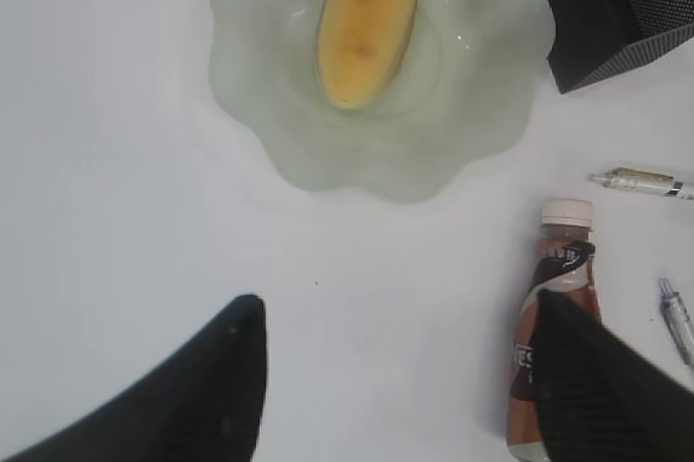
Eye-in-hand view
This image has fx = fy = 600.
please estimate depth for the white cap
(Unit: mm) Reply in plain English.
Roughly 384 mm from the viewpoint.
Suppose you drive the end effector forward by 100 mm. Would you still come up short of the bread?
Yep
What left-right shift would put the TCP in line with the white cap? (Unit: mm) Reply in plain English.
From here, 106 mm to the right.
Relative to the gripper, is the bread on the left?
Yep
In the eye-in-hand camera, how far vertically is the bread from the gripper's approach line? (Unit: mm) Reply in plain English.
34 mm up.
